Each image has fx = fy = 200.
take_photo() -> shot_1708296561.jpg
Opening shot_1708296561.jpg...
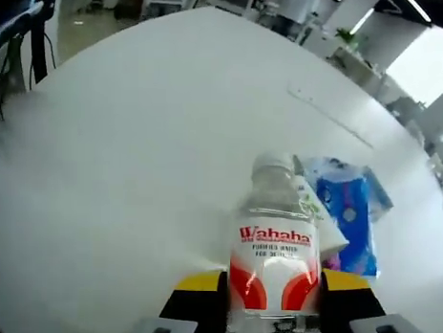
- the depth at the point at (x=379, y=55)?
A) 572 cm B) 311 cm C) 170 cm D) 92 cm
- B) 311 cm
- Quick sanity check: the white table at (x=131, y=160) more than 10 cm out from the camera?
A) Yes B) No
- A) Yes
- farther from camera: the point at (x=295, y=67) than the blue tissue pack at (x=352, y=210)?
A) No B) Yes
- B) Yes
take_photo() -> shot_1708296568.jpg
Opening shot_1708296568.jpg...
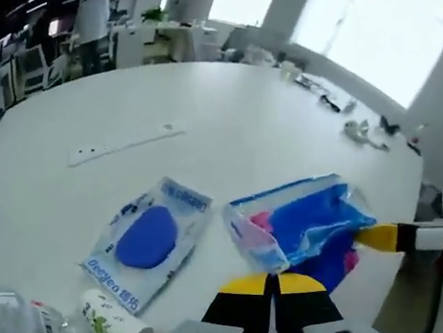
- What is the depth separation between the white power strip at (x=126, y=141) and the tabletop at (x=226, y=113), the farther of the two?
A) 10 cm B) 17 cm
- B) 17 cm
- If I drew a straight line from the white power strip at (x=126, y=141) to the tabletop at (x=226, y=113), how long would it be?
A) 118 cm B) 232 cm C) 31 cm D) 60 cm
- C) 31 cm
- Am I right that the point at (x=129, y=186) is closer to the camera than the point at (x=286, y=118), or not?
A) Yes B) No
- A) Yes
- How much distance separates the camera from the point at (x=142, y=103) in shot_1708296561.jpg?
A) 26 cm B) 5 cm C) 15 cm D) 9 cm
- A) 26 cm
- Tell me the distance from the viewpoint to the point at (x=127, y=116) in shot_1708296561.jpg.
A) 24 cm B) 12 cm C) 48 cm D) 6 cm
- A) 24 cm
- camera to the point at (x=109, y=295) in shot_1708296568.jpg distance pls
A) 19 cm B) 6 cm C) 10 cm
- A) 19 cm
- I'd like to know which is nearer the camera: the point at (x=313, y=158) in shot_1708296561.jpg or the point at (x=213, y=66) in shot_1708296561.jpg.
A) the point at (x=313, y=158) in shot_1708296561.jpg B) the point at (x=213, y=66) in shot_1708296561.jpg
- A) the point at (x=313, y=158) in shot_1708296561.jpg
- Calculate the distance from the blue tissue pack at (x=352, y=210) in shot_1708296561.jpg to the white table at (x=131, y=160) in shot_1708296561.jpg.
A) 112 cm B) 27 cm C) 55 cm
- B) 27 cm
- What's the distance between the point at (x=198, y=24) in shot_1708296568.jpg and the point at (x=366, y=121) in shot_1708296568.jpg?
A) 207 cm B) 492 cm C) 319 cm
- C) 319 cm
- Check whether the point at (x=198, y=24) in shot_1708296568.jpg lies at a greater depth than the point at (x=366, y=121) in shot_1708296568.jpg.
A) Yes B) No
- A) Yes
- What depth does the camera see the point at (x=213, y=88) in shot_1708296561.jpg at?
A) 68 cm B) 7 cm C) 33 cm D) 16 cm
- C) 33 cm
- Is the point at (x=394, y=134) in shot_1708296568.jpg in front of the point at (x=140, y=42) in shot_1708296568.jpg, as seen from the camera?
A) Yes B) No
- A) Yes
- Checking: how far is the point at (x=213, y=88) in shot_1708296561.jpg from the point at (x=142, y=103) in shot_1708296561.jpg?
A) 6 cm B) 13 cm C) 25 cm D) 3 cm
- B) 13 cm
